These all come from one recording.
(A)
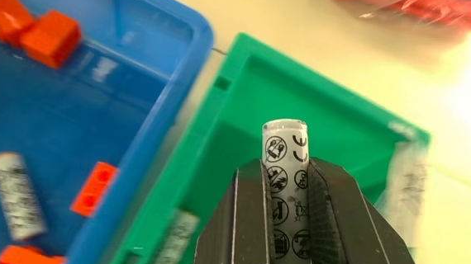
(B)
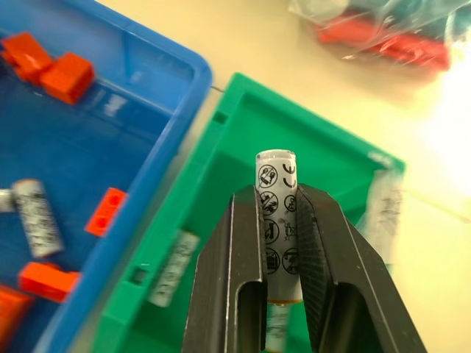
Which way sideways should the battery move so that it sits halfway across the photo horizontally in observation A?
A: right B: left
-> A: right
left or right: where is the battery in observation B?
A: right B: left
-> B: left
